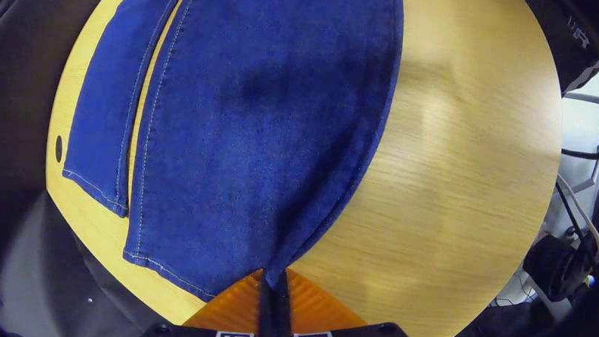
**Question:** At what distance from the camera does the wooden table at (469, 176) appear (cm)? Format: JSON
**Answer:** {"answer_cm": 10.9}

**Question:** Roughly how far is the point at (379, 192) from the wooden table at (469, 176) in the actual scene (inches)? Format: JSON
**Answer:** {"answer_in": 2.2}

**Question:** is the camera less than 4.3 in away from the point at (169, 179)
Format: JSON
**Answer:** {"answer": false}

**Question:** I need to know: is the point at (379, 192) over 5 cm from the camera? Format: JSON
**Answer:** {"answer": true}

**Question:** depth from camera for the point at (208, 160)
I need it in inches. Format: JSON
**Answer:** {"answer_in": 5.8}

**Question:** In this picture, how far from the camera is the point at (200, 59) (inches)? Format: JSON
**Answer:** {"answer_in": 5.8}

